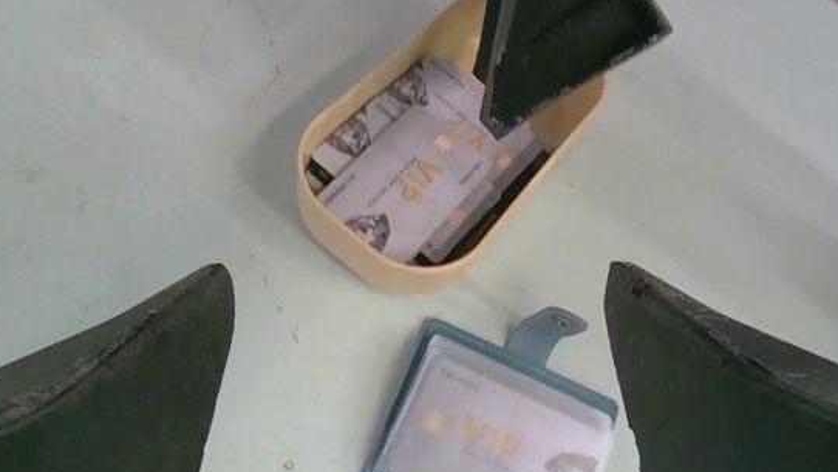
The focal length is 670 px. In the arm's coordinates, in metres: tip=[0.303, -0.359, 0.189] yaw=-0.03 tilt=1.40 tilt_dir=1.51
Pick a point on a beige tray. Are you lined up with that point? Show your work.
Beige tray: at (447, 41)
Going straight down, the gripper lands at: (341, 427)
Offset right in the picture ≈ 0.045 m
Offset up in the picture ≈ 0.209 m
Picture right, in the arm's axes = (cos(yaw), sin(yaw)) = (cos(-0.03), sin(-0.03)) = (1.000, -0.030)
Picture up, in the arm's axes = (-sin(yaw), cos(yaw)) = (0.030, 1.000)
Move = offset right × picture right + offset up × picture up = 0.045 × (1.000, -0.030) + 0.209 × (0.030, 1.000) = (0.051, 0.208) m
Goal = tip + move = (0.303, -0.359) + (0.051, 0.208) = (0.354, -0.151) m
Distance to move = √(0.051² + 0.208²) = 0.214 m
Lined up (within 0.02 m)? 0.214 ≥ 0.02, so no
